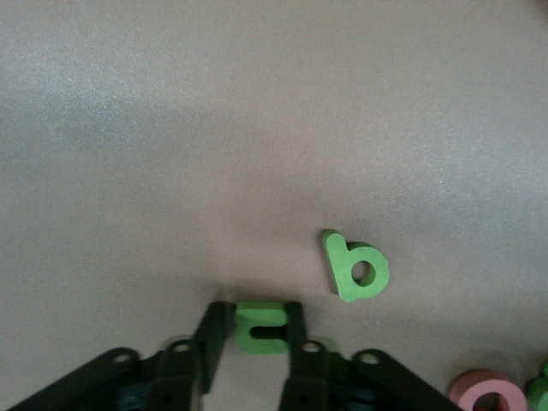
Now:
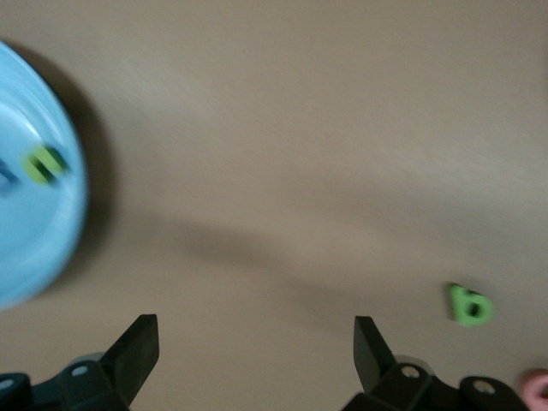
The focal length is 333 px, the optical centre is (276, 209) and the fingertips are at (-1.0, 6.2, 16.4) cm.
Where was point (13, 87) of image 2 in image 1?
out of view
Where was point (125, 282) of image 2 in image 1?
out of view
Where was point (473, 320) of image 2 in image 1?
[363, 291]
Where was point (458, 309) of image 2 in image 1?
[337, 273]
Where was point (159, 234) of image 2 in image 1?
out of view
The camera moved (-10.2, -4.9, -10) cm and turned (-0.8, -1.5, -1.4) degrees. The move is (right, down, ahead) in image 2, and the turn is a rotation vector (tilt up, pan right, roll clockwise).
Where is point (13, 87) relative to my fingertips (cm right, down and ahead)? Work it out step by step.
In image 1: out of view, so can't triangulate
Depth by eye ≈ 22.8 cm
Right of the camera ≈ -18.2 cm
Down from the camera ≈ -8.4 cm
Offset = (right, down, depth) - fingertips = (-18.2, -8.4, 22.8) - (-1.0, 6.2, 16.4) = (-17.2, -14.6, 6.4) cm
Between the fingers? no
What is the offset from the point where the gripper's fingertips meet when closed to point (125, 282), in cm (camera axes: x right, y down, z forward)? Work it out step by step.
In image 1: out of view, so can't triangulate
Depth by eye ≈ 25.8 cm
Right of the camera ≈ -11.8 cm
Down from the camera ≈ 5.8 cm
Offset = (right, down, depth) - fingertips = (-11.8, 5.8, 25.8) - (-1.0, 6.2, 16.4) = (-10.8, -0.4, 9.4) cm
Between the fingers? no
